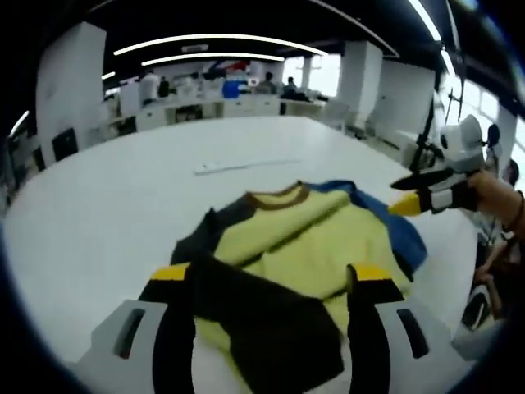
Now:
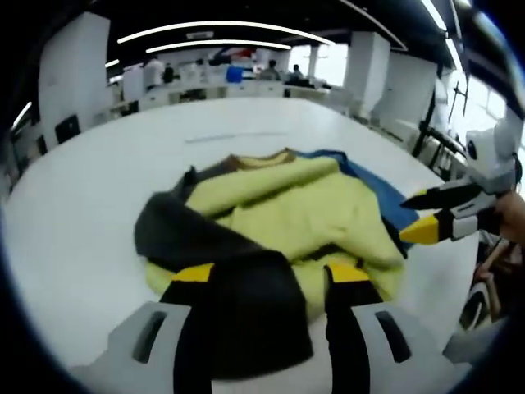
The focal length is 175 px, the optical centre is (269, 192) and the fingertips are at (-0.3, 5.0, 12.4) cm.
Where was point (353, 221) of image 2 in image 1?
[369, 255]
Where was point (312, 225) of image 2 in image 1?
[335, 264]
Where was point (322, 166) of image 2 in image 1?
[336, 200]
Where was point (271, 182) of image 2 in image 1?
[293, 224]
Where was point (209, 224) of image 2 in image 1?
[249, 279]
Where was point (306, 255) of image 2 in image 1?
[334, 293]
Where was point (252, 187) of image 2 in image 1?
[276, 231]
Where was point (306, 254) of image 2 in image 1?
[334, 292]
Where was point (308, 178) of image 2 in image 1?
[325, 215]
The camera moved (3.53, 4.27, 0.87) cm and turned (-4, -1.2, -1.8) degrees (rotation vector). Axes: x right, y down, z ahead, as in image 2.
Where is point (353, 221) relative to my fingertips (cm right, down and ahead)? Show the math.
Match in image 1: (369, 255)
Lens distortion: too large to triangulate
Depth ~ 17.9 cm
Right of the camera ~ 9.6 cm
Down from the camera ~ 3.2 cm
From the fingertips = (right, down, depth) - fingertips = (9.6, 3.2, 17.9) - (-0.3, 5.0, 12.4) = (9.9, -1.8, 5.5) cm
Is that point where the fingertips would close? no
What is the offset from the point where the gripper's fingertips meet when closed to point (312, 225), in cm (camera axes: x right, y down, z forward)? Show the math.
Match in image 1: (335, 264)
Lens distortion: too large to triangulate
Depth ~ 19.3 cm
Right of the camera ~ 5.0 cm
Down from the camera ~ 3.7 cm
From the fingertips = (right, down, depth) - fingertips = (5.0, 3.7, 19.3) - (-0.3, 5.0, 12.4) = (5.3, -1.3, 6.9) cm
Is that point where the fingertips would close? no
